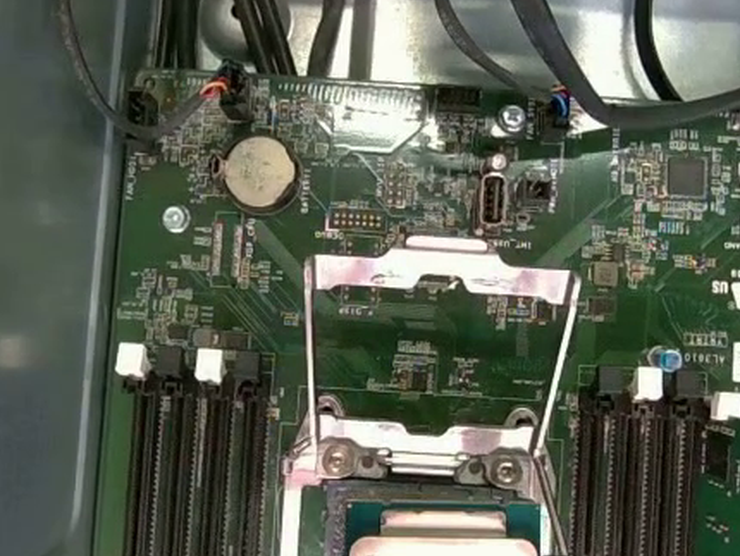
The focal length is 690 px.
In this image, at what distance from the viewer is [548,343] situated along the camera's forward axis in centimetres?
19.2

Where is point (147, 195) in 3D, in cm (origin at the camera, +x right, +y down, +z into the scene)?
(-6.4, -2.3, 19.9)

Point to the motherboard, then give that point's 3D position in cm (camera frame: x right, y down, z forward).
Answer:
(200, 245), at (-4.8, -0.9, 19.8)

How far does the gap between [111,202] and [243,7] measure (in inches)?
2.86

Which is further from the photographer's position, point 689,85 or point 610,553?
point 689,85

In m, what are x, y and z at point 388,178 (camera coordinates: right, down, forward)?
(0.005, -0.029, 0.198)

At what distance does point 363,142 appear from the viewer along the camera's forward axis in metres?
0.199

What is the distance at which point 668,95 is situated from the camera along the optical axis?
20.2 cm

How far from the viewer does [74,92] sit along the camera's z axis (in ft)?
0.572

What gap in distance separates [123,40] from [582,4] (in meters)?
0.139

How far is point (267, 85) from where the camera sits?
0.201m

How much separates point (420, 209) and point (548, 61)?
5.6 cm

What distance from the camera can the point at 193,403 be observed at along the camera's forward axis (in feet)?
0.622

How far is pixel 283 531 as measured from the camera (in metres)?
0.188

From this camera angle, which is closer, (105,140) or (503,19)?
(105,140)

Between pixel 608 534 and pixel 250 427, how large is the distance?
0.104 metres

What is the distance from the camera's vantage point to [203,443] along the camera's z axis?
0.622ft
